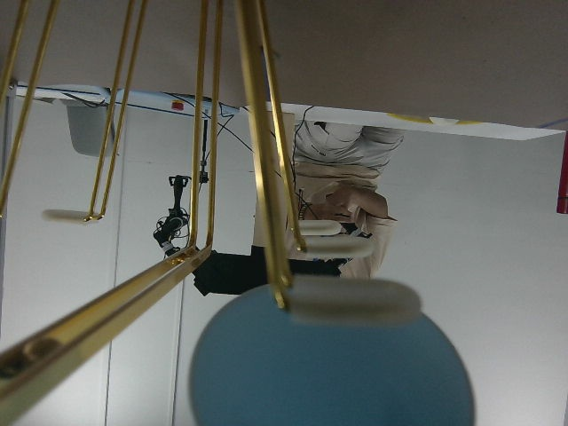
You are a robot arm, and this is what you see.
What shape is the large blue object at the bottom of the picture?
It has a rounded, disc-like outline.

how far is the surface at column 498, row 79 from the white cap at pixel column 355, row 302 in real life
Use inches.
15.7 in

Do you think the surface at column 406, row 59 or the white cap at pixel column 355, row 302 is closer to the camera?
The white cap at pixel column 355, row 302

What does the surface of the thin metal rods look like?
The rods have a smooth, shiny gold finish.

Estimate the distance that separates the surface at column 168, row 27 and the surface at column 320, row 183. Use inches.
48.5 in

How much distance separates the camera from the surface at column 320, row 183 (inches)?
61.4 in

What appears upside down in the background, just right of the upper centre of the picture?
A person

